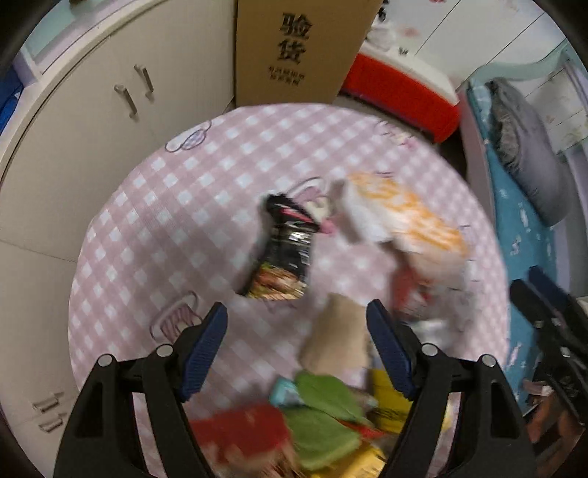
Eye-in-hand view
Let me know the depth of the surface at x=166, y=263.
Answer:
163 mm
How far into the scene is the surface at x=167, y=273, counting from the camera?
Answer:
162 mm
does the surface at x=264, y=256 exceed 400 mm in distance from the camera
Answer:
nope
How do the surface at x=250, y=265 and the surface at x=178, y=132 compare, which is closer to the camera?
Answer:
the surface at x=250, y=265
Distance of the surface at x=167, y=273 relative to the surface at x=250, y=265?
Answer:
70 mm
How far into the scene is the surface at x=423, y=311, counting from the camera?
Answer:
197 mm
